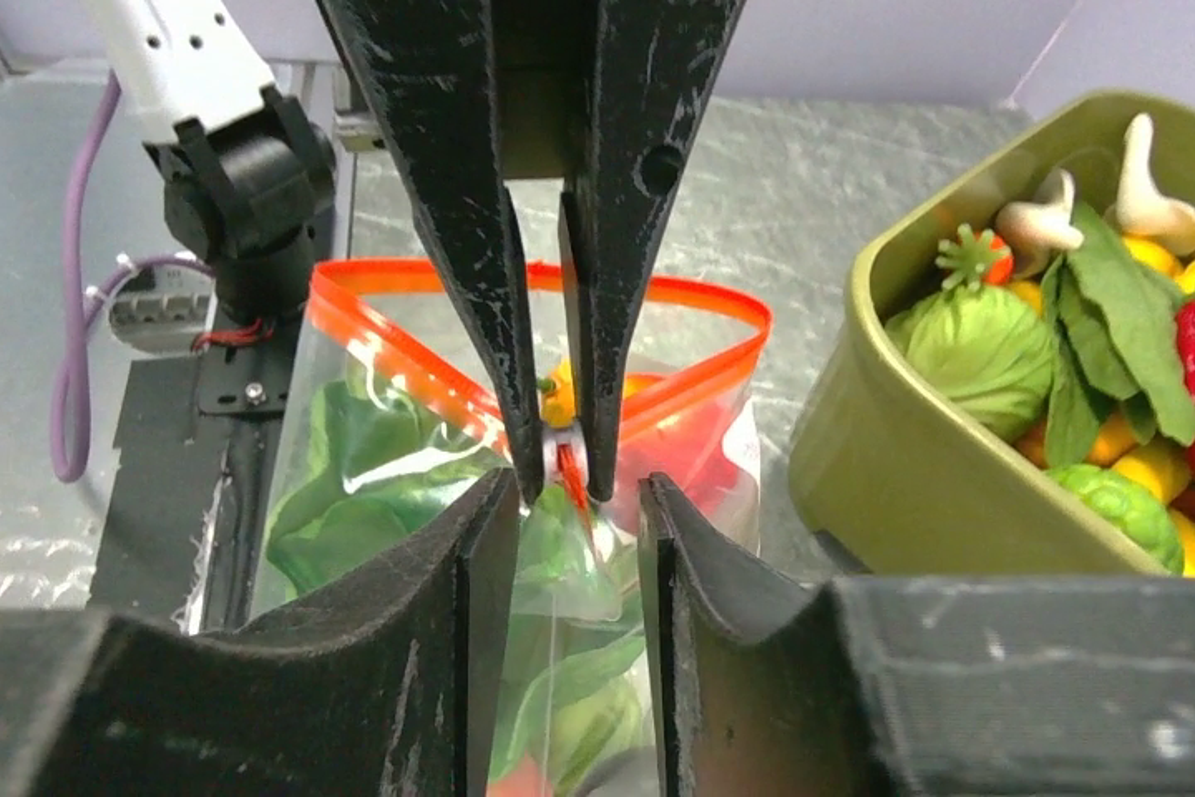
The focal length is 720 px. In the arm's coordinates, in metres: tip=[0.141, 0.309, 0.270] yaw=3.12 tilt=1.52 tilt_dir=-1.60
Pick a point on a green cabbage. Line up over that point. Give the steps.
Green cabbage: at (975, 339)
Spot straight below the gripper: (516, 746)
Offset right in the image ≈ 0.234 m
Offset up in the image ≈ 0.191 m
Image right, in the arm's axes = (cos(yaw), sin(yaw)) = (cos(3.12), sin(3.12)) = (-1.000, 0.022)
Image up, in the arm's axes = (-sin(yaw), cos(yaw)) = (-0.022, -1.000)
Move = offset right × image right + offset up × image up = 0.234 × (-1.000, 0.022) + 0.191 × (-0.022, -1.000) = (-0.238, -0.186) m
Target = tip + move = (0.141, 0.309) + (-0.238, -0.186) = (-0.097, 0.123) m
Length of the move = √((-0.238)² + (-0.186)²) = 0.302 m
Lined up before moving (within 0.02 m)? 0.302 ≥ 0.02, so no
